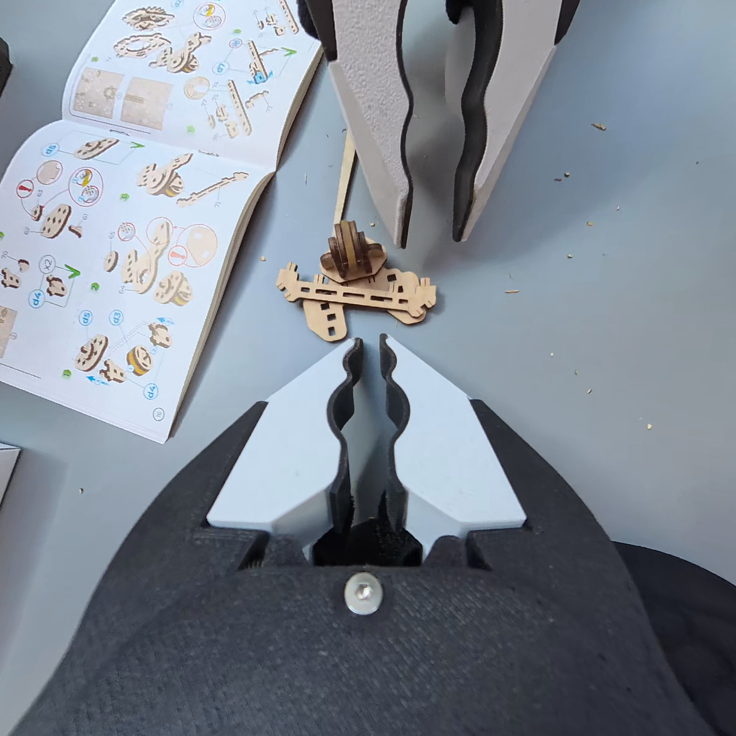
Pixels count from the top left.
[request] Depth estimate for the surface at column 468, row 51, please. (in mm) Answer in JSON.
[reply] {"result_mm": 127}
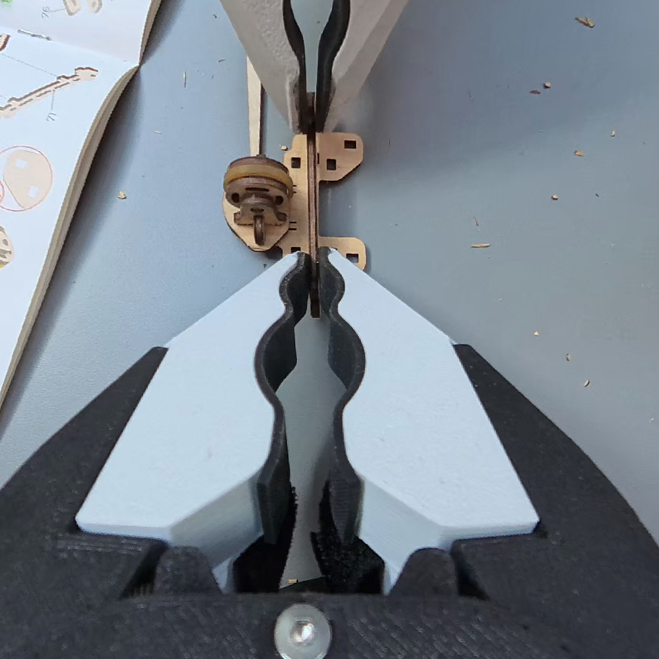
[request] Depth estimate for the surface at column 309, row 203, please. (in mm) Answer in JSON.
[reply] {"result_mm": 160}
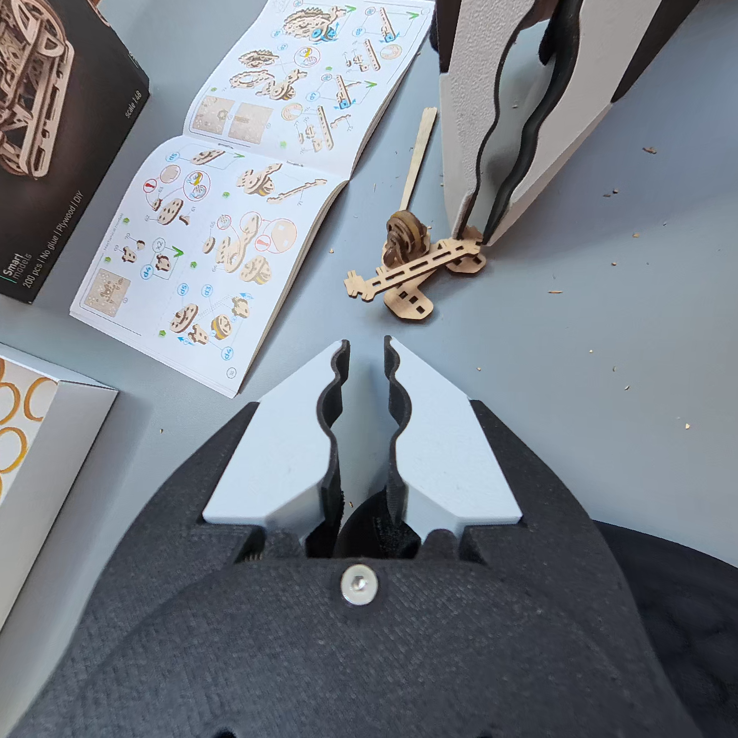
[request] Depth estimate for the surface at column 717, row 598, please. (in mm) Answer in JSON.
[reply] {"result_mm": 108}
